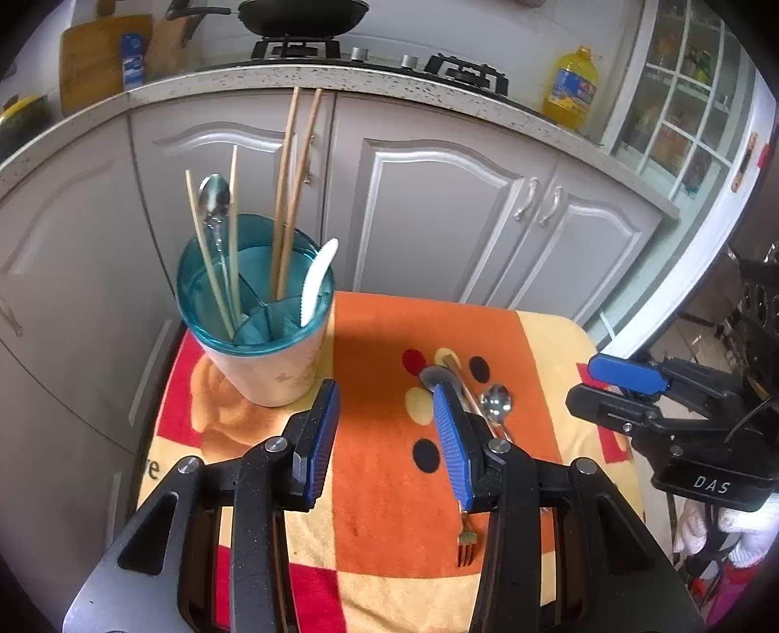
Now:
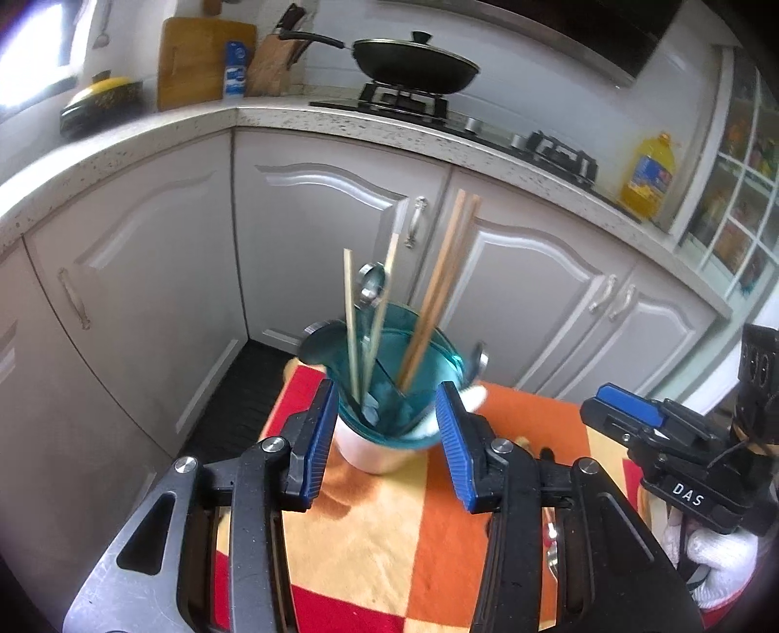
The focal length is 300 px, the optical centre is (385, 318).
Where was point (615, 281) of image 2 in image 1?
[537, 183]
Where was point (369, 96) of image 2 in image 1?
[261, 53]
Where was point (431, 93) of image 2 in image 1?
[321, 38]
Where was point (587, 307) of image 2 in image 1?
[512, 214]
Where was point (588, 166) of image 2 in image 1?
[497, 82]
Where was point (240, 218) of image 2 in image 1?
[148, 197]
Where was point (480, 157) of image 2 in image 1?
[360, 77]
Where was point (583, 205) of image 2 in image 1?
[482, 106]
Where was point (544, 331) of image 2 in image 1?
[470, 246]
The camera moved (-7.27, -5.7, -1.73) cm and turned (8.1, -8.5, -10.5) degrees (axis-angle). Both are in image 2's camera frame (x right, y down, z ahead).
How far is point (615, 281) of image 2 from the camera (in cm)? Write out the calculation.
Same point in image 1: (537, 183)
Lens distortion: too large to triangulate
Estimated depth ≈ 50.9 cm
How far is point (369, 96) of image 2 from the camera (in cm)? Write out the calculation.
Same point in image 1: (261, 53)
Lens distortion: too large to triangulate
Estimated depth ≈ 63.7 cm
